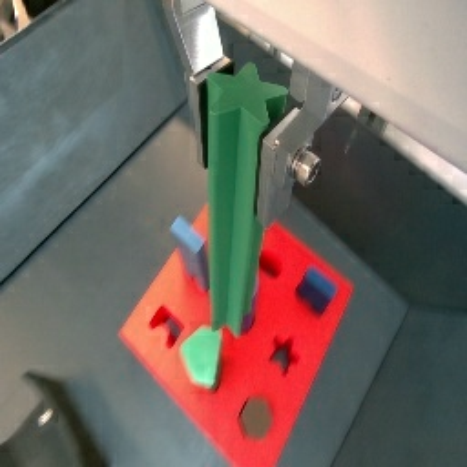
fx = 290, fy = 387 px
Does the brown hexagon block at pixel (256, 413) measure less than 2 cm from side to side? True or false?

False

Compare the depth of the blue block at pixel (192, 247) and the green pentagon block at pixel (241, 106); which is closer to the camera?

The green pentagon block

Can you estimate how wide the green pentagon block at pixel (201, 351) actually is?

3.7 cm

